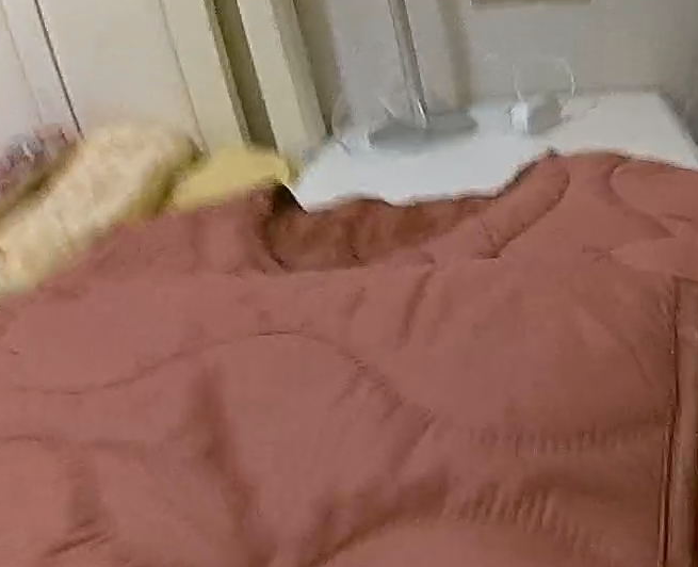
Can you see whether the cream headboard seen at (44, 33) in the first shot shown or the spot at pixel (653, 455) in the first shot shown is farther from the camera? The cream headboard seen at (44, 33) in the first shot shown.
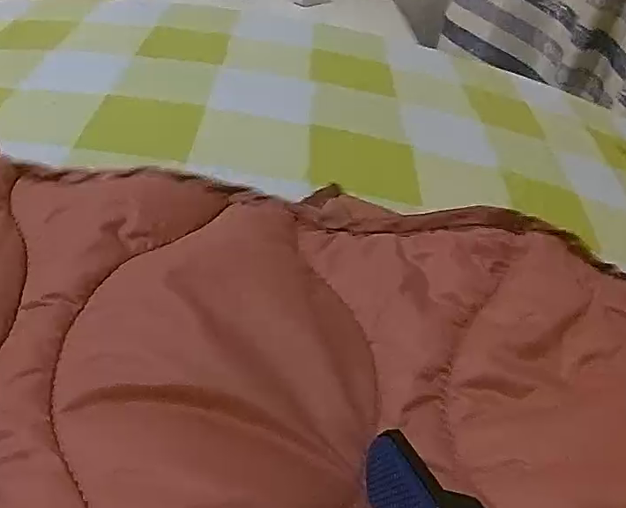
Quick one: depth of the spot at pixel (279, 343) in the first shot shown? Roughly 183 mm.
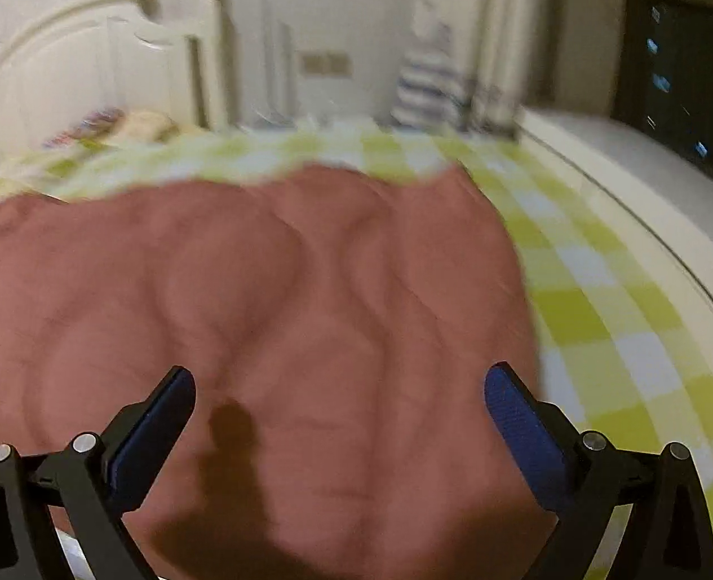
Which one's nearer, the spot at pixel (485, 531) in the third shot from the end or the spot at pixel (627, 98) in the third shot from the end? The spot at pixel (485, 531) in the third shot from the end.
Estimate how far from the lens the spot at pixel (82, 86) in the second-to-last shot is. Roughly 283 mm.
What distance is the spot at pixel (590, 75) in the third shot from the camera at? Roughly 589 mm.
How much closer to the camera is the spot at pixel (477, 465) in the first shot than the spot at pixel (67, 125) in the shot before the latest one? 121 mm.
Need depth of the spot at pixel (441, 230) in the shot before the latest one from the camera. Roughly 168 mm.
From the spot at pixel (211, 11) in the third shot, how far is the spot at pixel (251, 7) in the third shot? Roughly 143 mm.
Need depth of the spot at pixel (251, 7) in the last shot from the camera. Roughly 852 mm.
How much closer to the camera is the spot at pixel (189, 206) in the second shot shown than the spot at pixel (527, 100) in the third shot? 348 mm.
